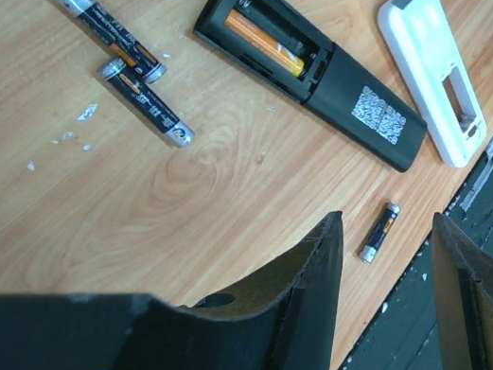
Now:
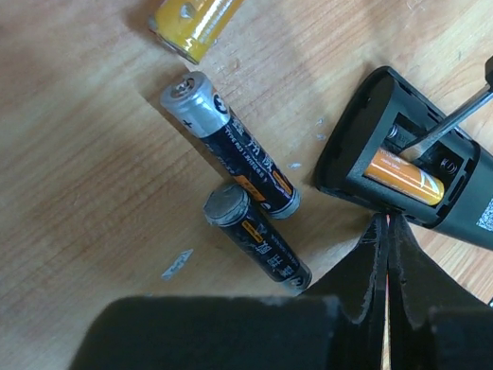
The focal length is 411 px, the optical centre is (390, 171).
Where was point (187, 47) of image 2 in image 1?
out of view
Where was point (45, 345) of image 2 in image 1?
[4, 150]
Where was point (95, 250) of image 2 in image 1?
[28, 90]
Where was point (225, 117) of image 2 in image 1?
[90, 2]
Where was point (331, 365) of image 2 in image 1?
on the gripper
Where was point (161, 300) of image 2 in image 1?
on the gripper
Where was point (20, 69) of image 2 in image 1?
out of view
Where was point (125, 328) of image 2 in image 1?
on the gripper
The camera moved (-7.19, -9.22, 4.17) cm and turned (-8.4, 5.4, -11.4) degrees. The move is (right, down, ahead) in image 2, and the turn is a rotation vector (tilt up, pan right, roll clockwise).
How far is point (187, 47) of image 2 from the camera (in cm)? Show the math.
Match in image 1: out of view, so can't triangulate
Estimated depth ≈ 7.2 cm
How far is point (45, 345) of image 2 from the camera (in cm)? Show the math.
Match in image 1: (4, 150)
Lens distortion: too large to triangulate
Estimated depth ≈ 8.4 cm
